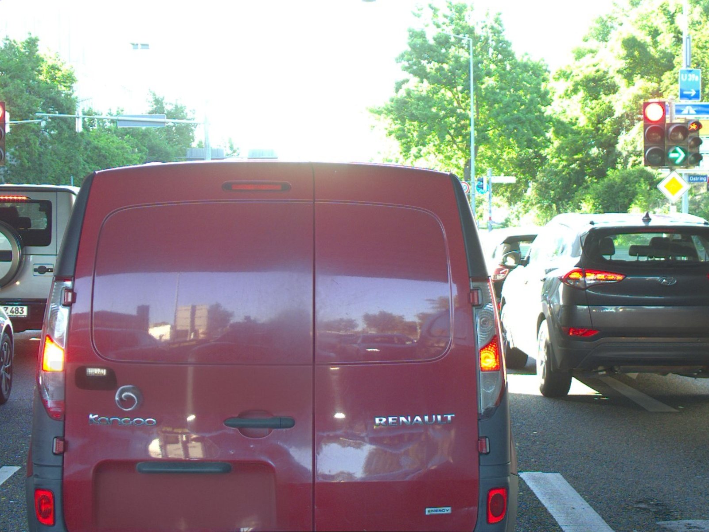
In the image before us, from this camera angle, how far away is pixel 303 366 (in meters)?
5.07

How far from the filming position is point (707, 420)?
12.3 metres

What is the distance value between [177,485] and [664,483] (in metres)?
4.97

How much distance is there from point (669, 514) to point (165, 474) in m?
4.07

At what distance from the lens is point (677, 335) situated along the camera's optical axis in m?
12.7

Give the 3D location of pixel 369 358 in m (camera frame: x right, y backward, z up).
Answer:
(0.05, -5.12, -0.31)

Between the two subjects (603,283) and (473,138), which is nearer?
(603,283)

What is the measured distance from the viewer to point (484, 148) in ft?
247

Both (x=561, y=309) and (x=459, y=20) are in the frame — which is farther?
(x=459, y=20)

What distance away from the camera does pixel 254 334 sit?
5.03 metres

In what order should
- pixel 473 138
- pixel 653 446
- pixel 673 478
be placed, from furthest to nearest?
pixel 473 138, pixel 653 446, pixel 673 478

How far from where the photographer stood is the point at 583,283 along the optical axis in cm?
1290

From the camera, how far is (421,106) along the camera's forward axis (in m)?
74.0

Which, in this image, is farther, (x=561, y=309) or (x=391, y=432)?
(x=561, y=309)

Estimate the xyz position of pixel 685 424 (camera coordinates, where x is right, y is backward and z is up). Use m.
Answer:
(2.61, -12.04, -1.25)

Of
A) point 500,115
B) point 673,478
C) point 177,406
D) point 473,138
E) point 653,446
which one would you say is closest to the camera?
point 177,406

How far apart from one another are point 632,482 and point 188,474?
488 centimetres

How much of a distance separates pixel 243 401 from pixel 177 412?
0.22m

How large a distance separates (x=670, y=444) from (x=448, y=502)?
20.1ft

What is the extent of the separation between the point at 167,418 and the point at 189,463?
0.55 feet

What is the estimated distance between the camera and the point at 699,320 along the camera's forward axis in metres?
12.7

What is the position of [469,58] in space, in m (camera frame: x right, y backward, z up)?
(5.39, -71.04, 9.63)

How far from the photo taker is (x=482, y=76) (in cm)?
7137
